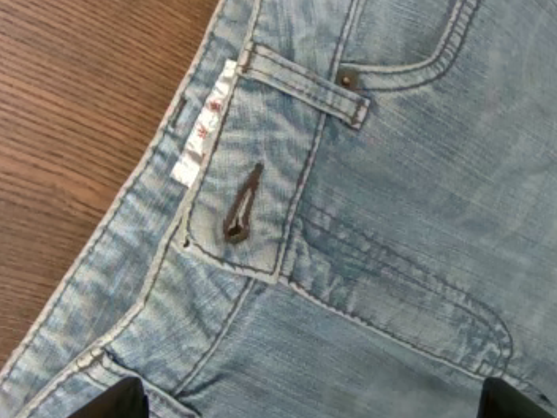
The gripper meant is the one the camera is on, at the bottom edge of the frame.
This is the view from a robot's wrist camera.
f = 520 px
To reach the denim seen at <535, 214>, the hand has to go right.
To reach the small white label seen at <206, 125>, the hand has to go left.
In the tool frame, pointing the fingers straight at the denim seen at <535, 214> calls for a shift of 10.5 centimetres right and 3.4 centimetres down.
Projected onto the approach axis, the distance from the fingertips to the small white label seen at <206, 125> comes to 12.2 centimetres.
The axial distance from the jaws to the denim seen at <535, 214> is 15.3 centimetres.
